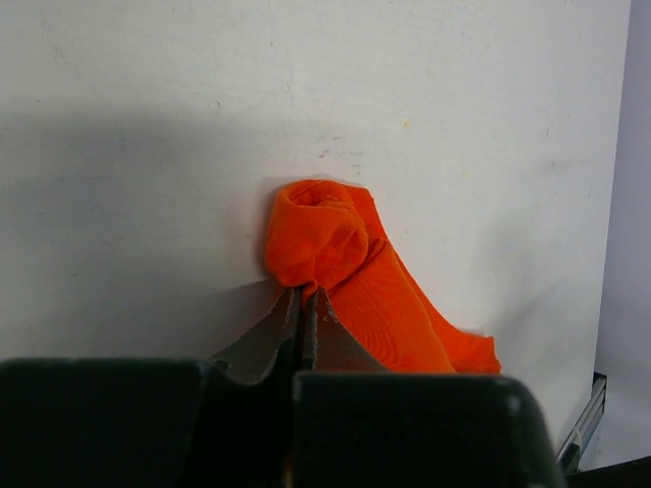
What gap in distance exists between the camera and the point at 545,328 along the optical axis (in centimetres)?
41.4

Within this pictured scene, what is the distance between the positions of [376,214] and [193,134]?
0.092 metres

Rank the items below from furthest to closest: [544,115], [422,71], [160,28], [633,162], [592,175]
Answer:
[633,162] → [592,175] → [544,115] → [422,71] → [160,28]

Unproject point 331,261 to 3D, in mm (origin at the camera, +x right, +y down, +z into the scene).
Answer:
(3, 6, 159)

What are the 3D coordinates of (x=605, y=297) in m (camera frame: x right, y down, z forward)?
(0.473, 0.085, 0.661)

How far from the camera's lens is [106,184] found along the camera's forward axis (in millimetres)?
110

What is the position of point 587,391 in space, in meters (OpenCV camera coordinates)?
(0.397, 0.219, 0.593)

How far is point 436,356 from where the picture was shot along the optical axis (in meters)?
0.182

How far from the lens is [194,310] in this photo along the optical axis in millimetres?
133

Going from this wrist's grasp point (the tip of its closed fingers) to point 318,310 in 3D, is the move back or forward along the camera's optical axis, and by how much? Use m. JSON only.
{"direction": "back", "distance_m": 0.035}

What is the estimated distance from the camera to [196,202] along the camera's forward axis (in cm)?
12.9

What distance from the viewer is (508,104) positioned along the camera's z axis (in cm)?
28.5

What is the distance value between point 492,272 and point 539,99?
0.153 meters

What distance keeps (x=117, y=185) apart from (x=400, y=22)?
153 millimetres

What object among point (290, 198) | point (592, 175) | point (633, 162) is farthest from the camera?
point (633, 162)

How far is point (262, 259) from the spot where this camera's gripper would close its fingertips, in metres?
0.021

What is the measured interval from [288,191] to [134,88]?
0.061 m

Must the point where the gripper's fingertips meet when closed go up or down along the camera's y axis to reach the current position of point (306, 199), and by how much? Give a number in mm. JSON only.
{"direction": "up", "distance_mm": 36}

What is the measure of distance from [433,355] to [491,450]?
0.160 meters

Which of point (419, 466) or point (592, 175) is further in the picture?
point (592, 175)

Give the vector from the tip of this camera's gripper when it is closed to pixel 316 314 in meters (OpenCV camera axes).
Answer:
(0.004, 0.001, -0.038)

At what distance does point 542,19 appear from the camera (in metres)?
0.312

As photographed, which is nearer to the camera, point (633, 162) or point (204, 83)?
point (204, 83)

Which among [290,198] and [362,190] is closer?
[290,198]

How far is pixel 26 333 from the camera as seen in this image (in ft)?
0.331

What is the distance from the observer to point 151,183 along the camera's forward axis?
0.387 ft

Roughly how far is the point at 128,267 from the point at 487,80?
246mm
